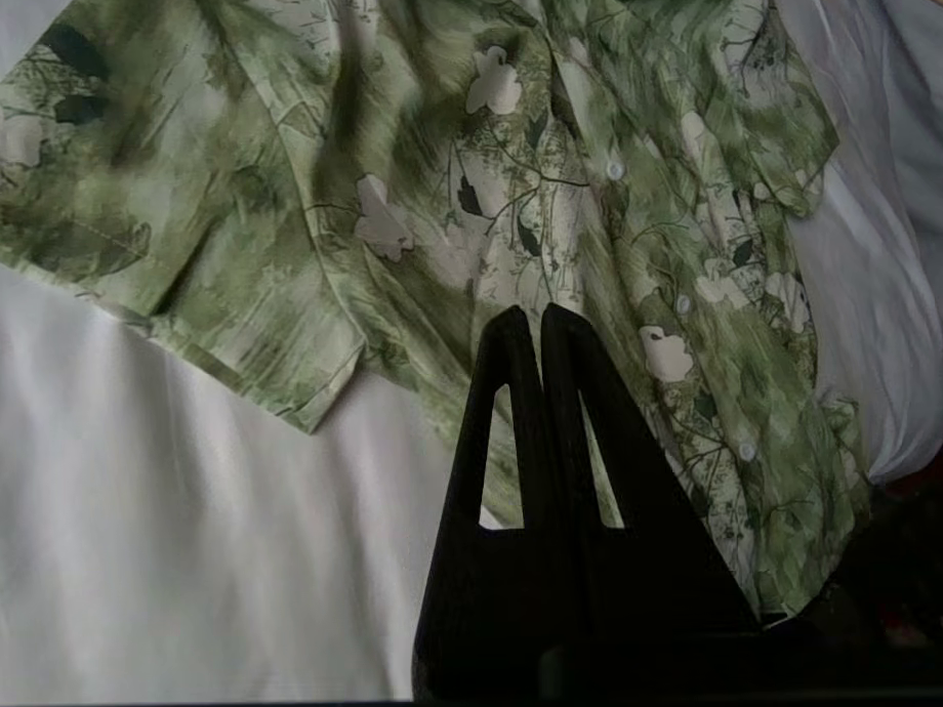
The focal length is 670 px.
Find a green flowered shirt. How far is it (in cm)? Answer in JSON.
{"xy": [314, 166], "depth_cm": 31.7}
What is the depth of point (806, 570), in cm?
45.0
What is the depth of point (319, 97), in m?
0.32
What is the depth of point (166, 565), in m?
0.27
